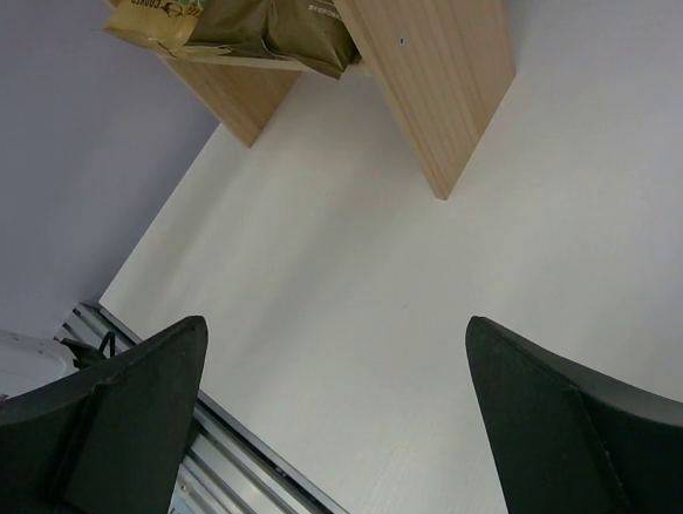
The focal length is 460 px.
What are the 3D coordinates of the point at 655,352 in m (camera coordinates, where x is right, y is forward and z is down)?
(0.271, 0.391, 0.083)

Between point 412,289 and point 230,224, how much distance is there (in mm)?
336

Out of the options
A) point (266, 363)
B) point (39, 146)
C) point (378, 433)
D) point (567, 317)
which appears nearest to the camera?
point (567, 317)

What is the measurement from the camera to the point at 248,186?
747mm

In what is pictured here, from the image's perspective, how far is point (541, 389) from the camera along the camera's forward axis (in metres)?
0.09

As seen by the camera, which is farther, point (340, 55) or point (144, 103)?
point (144, 103)

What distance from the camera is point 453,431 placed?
438 mm

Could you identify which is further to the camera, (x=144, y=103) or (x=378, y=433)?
(x=144, y=103)

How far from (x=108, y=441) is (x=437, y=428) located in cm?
40.8

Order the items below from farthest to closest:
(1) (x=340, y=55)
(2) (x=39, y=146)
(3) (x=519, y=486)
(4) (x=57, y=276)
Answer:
1. (4) (x=57, y=276)
2. (2) (x=39, y=146)
3. (1) (x=340, y=55)
4. (3) (x=519, y=486)

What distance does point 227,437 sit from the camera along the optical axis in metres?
0.55

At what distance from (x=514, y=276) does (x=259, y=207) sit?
0.40m

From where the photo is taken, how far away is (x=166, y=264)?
754 millimetres

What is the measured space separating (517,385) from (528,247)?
16.29 inches

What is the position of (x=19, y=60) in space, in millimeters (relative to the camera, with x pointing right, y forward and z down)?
(-454, 643, -276)

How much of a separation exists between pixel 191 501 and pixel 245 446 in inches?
3.61

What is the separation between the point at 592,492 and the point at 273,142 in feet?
2.45

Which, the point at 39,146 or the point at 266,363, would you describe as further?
the point at 39,146

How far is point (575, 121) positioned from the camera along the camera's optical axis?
0.53 meters

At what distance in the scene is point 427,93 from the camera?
460mm

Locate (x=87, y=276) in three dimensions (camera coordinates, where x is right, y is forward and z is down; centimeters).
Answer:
(-45.4, 81.1, 3.5)

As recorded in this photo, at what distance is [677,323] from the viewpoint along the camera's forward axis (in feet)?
1.29

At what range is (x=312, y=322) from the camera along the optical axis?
0.57 meters
